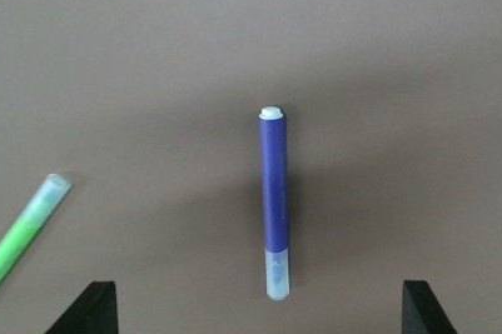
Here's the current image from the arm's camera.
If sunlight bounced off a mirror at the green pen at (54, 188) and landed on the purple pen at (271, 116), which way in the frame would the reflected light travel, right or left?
right

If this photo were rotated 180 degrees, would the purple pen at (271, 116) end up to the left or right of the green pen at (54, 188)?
left

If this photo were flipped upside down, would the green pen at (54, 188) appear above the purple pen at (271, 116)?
yes

